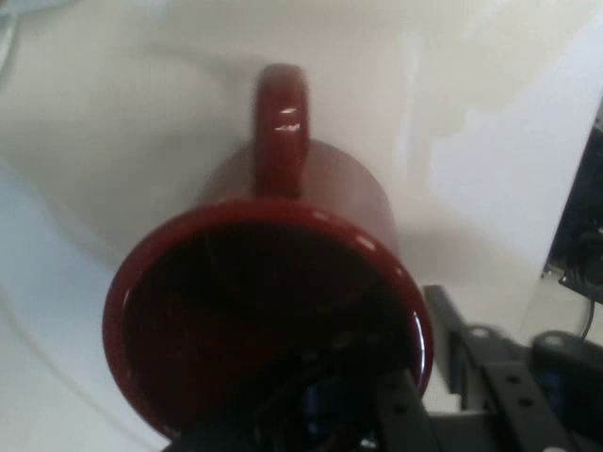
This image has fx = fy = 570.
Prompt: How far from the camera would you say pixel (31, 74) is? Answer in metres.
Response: 0.230

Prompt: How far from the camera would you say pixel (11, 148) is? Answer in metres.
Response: 0.244

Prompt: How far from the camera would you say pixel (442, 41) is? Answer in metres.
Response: 0.215

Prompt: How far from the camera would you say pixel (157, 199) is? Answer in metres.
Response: 0.249

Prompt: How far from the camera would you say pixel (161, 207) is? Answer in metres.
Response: 0.251

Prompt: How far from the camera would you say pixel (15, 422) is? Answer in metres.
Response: 0.311

